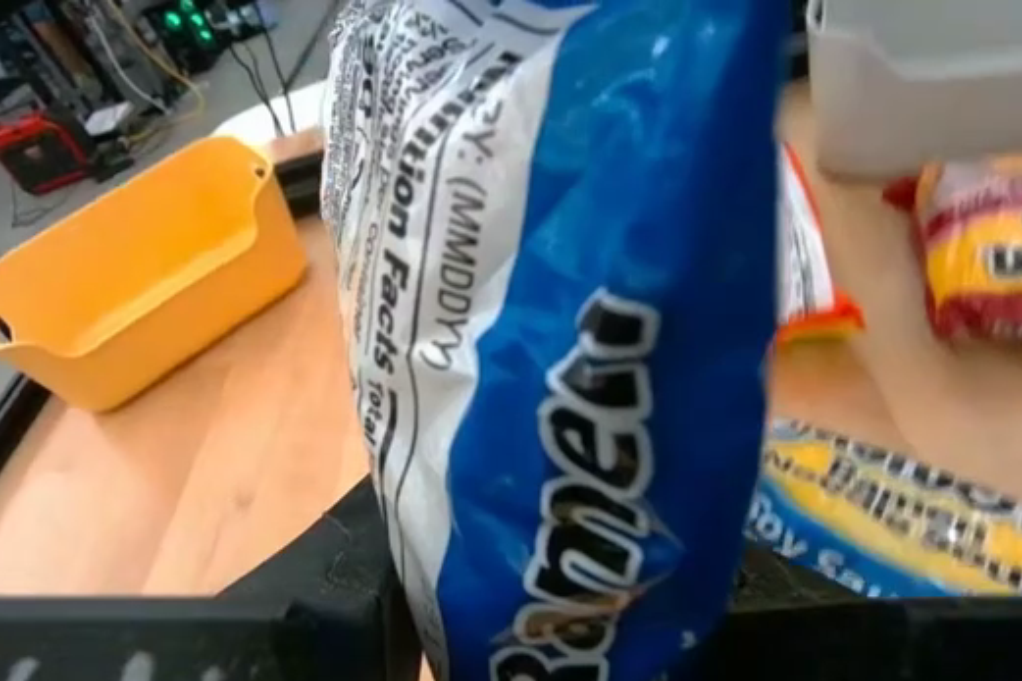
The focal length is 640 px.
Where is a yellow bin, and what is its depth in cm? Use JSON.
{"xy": [140, 277], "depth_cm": 47.8}
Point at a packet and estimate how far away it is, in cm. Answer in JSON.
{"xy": [550, 195], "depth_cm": 5.2}
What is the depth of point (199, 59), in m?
4.166
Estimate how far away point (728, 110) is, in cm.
4.4
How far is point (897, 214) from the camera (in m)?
0.301
